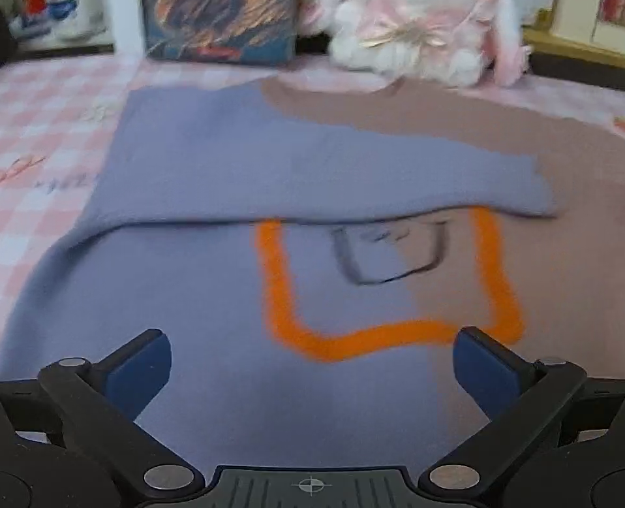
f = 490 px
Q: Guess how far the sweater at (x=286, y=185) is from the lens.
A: 301 mm
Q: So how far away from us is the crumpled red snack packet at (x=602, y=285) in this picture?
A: I don't see any crumpled red snack packet in this image.
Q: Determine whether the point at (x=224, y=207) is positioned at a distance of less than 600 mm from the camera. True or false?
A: True
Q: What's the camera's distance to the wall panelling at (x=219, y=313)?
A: I don't see the wall panelling anywhere in the frame.
